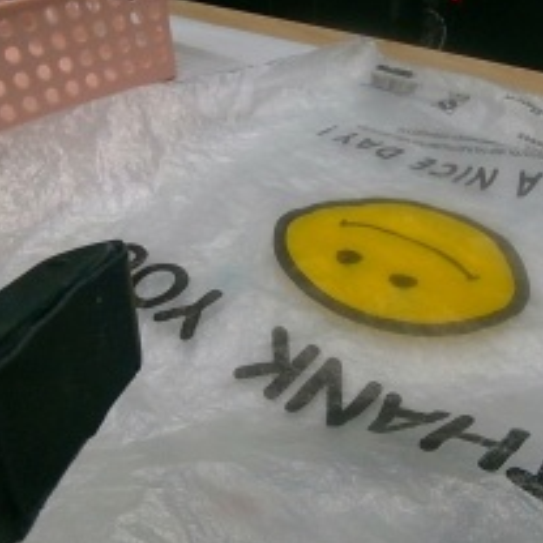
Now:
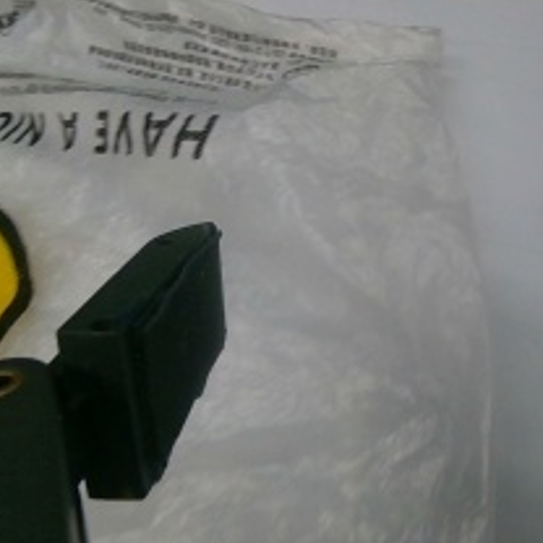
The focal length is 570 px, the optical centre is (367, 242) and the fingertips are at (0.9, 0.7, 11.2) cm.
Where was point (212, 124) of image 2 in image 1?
out of view
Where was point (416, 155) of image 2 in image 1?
out of view
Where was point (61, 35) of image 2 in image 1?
[495, 122]
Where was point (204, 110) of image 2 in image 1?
out of view
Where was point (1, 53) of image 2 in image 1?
[440, 125]
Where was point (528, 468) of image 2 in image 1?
out of view
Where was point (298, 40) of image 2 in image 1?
out of view
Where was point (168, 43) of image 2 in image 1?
out of view
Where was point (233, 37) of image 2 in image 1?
out of view
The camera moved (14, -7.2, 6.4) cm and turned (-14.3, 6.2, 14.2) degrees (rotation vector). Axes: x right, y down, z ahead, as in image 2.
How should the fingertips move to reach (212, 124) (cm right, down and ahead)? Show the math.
Match in image 1: out of view, so can't triangulate
Depth ~ 17.7 cm
Right of the camera = (x - centre x) * depth / focal length = (212 - 367) * 17.7 / 570 = -4.8 cm
Down from the camera = (y - centre y) * depth / focal length = (124 - 242) * 17.7 / 570 = -3.7 cm
Offset = (right, down, depth) - fingertips = (-4.8, -3.7, 17.7) - (0.9, 0.7, 11.2) = (-5.7, -4.4, 6.5) cm
Between the fingers? no
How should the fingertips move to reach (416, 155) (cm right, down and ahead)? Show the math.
Match in image 1: out of view, so can't triangulate
Depth ~ 16.5 cm
Right of the camera = (x - centre x) * depth / focal length = (416 - 367) * 16.5 / 570 = 1.4 cm
Down from the camera = (y - centre y) * depth / focal length = (155 - 242) * 16.5 / 570 = -2.5 cm
Offset = (right, down, depth) - fingertips = (1.4, -2.5, 16.5) - (0.9, 0.7, 11.2) = (0.5, -3.2, 5.3) cm
Between the fingers? no
